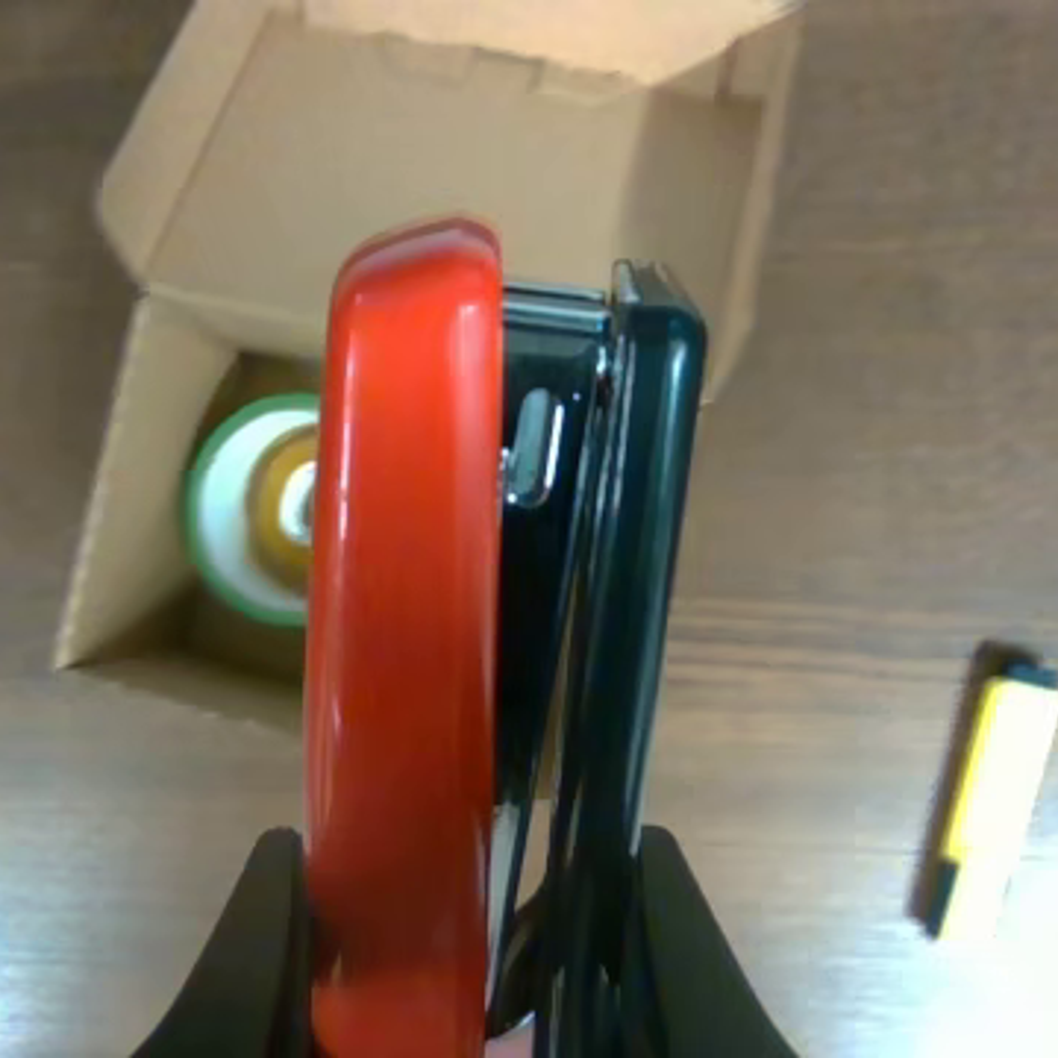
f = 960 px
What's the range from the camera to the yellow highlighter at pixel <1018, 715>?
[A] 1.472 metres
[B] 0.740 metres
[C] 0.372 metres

[C]

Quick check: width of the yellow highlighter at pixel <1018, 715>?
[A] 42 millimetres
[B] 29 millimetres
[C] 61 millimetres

[B]

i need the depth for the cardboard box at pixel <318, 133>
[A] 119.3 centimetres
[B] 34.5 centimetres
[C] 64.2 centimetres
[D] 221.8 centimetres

[B]

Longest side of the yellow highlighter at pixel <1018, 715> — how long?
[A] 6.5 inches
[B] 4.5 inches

[B]

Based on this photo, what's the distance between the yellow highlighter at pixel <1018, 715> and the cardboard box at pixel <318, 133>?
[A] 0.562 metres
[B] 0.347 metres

[B]

